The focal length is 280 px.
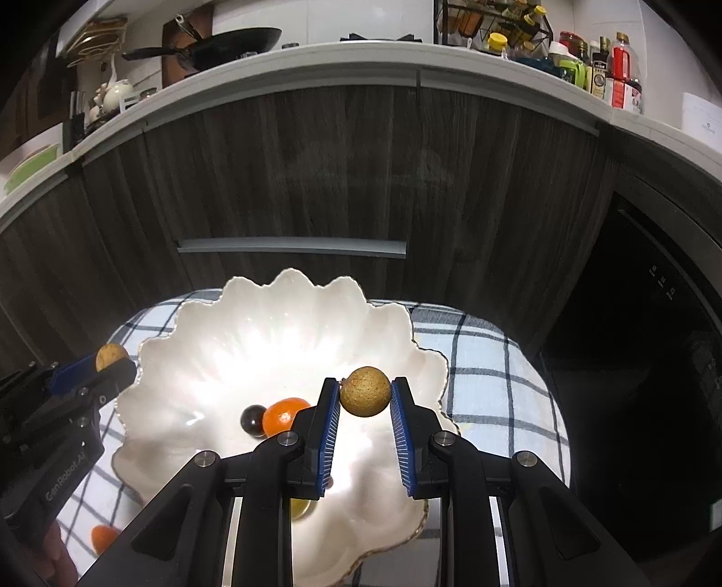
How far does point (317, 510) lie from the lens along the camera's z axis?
171mm

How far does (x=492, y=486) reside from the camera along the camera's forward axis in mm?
62

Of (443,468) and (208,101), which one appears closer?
(443,468)

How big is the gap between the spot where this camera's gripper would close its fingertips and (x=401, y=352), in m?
0.11

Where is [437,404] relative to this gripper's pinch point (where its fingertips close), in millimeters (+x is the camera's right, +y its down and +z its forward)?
(50, 30, 56)

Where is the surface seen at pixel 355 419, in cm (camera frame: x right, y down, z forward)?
(-0.8, 9.4, 23.1)

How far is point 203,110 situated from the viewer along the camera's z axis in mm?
358

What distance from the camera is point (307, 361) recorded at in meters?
0.28

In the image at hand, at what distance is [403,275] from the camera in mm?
594

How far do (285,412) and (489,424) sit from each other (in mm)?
178

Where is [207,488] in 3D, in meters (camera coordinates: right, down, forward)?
(-0.041, 0.046, 0.053)

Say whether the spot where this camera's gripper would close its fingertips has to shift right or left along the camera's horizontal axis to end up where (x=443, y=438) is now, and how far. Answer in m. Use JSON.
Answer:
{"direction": "right", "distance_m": 0.023}

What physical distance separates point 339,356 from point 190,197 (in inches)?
20.65

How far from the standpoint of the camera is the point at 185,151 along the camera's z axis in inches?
16.46

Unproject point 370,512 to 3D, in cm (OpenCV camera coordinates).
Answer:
(0.4, 14.3, 16.0)

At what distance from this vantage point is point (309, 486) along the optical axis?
0.06 m

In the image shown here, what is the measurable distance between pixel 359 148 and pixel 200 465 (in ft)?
1.57

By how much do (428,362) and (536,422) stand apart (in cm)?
13.5

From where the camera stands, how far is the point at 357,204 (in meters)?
0.49

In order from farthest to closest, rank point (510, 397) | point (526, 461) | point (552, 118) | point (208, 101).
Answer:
point (208, 101) → point (552, 118) → point (510, 397) → point (526, 461)

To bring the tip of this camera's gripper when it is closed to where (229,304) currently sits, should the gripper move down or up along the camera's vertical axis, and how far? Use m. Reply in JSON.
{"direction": "up", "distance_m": 0.044}

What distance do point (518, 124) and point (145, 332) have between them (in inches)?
25.98

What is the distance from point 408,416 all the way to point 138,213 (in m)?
0.81

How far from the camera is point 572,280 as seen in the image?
1.635ft

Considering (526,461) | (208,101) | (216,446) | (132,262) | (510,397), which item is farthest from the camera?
(132,262)

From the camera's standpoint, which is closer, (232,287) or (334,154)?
(232,287)

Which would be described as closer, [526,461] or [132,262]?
[526,461]
